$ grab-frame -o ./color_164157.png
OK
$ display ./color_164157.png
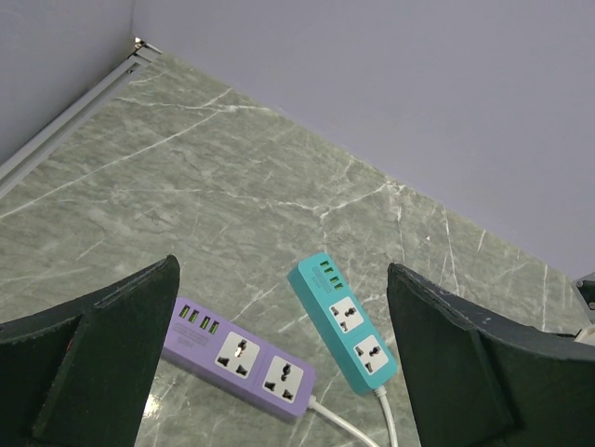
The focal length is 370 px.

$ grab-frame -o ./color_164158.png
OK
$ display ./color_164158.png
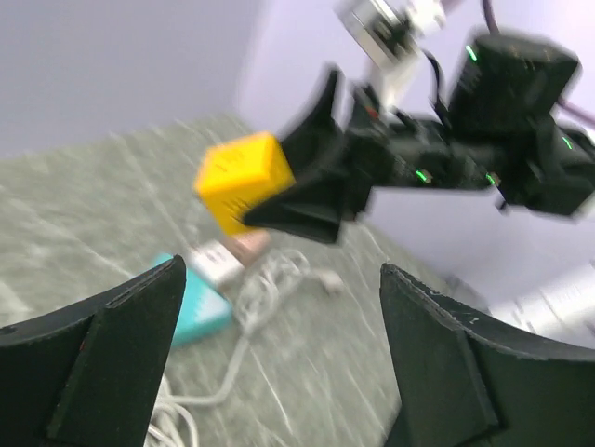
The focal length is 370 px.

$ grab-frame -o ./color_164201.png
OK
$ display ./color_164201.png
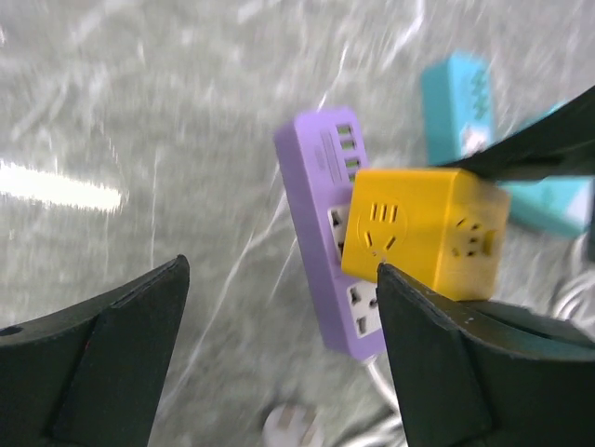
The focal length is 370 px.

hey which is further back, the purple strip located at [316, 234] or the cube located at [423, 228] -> The purple strip
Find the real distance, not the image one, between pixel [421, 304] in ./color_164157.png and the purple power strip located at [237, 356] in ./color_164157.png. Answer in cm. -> 26.6 cm
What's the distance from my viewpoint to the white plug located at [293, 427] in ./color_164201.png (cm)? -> 21.5 cm
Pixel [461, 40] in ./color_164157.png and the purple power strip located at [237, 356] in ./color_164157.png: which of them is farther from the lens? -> Pixel [461, 40] in ./color_164157.png
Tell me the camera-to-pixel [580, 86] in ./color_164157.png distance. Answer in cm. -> 45.5 cm
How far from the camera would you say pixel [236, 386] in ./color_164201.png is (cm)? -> 21.8 cm
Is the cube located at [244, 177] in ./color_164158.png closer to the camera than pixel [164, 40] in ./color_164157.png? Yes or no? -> Yes
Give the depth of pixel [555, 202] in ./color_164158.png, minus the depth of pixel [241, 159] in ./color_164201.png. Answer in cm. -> 5.0 cm
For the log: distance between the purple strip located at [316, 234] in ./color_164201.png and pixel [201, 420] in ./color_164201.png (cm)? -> 12.7 cm
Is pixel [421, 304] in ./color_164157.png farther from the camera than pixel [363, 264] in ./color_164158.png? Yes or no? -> No
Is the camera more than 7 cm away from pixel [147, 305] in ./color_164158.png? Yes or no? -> Yes
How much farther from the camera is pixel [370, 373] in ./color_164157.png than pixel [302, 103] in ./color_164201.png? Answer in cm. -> 12.9 cm
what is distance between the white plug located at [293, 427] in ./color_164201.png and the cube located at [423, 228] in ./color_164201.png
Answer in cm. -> 14.3 cm
